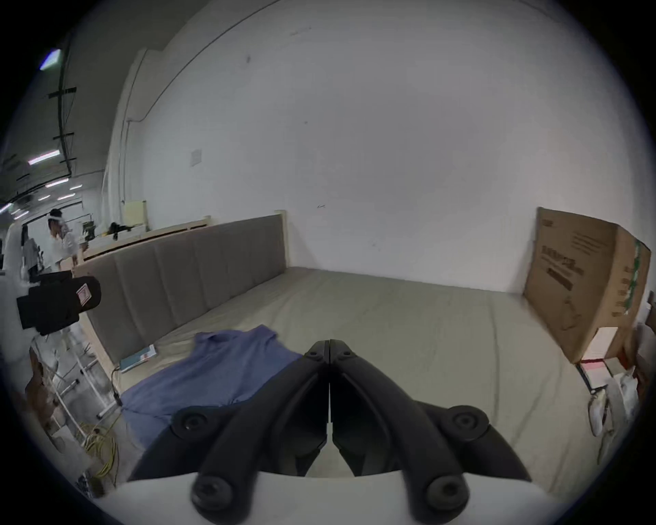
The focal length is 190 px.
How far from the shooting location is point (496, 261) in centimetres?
77.5

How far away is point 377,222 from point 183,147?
2239mm

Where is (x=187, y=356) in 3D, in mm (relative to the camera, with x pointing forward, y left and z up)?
(460, 442, -295)

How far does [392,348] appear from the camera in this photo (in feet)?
1.726

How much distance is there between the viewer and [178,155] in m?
1.596

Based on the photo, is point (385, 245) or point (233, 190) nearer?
point (385, 245)

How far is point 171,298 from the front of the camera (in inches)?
22.48

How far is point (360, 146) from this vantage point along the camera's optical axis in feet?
2.986

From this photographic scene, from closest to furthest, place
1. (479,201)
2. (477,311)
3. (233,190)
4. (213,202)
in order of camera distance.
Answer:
(477,311) → (479,201) → (233,190) → (213,202)

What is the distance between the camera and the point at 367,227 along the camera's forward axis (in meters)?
1.038

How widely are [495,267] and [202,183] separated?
2348mm

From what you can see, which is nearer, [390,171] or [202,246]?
[202,246]

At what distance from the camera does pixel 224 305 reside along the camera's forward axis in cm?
79.2

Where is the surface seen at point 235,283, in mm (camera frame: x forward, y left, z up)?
(876, 452, -102)

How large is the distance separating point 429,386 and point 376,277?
2.380ft

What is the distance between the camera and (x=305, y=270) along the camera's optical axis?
1.215m

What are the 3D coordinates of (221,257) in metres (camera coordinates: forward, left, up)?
(0.792, 0.481, 0.024)

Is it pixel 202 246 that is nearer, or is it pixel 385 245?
pixel 202 246

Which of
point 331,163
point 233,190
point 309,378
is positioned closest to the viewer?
point 309,378

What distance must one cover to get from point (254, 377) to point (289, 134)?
1273 mm

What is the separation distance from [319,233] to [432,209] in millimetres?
656

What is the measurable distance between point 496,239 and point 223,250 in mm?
1346

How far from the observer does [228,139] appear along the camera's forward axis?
1244mm
